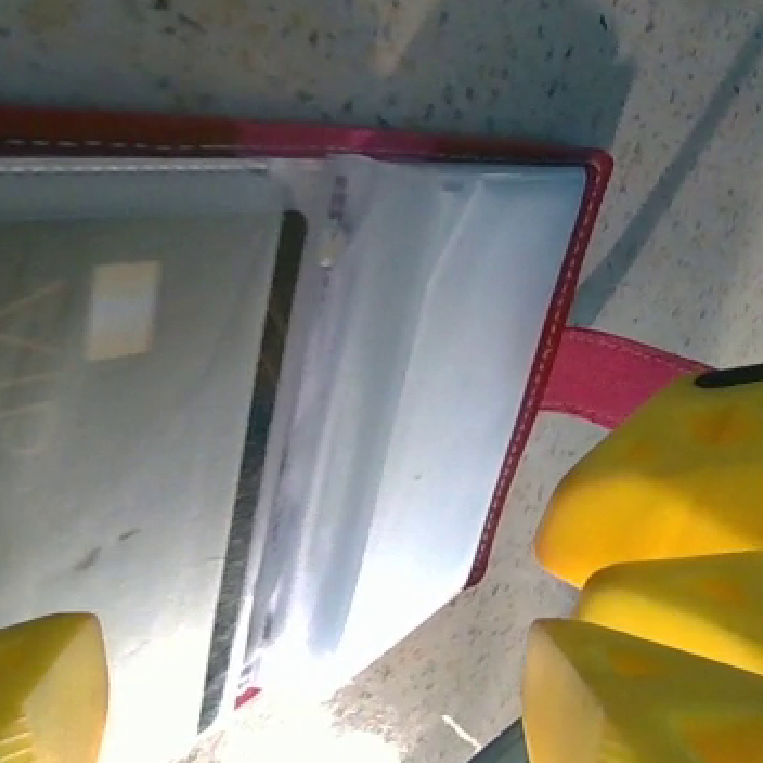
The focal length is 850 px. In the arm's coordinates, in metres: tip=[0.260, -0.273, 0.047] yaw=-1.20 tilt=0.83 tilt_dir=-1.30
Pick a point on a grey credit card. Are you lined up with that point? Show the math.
Grey credit card: pixel (63, 419)
Going straight down, the gripper lands at: (162, 545)
Error right in the image ≈ -0.010 m
Error up in the image ≈ 0.025 m
Image right, in the arm's axes = (cos(yaw), sin(yaw)) = (cos(-1.20), sin(-1.20)) = (0.362, -0.932)
Image up, in the arm's axes = (-sin(yaw), cos(yaw)) = (0.932, 0.362)
Move = error right × image right + error up × image up = -0.010 × (0.362, -0.932) + 0.025 × (0.932, 0.362) = (0.020, 0.018) m
Target = tip + move = (0.260, -0.273) + (0.020, 0.018) = (0.280, -0.255) m
Distance to move = √(0.020² + 0.018²) = 0.027 m
Lined up (within 0.02 m)? 0.027 ≥ 0.02, so no
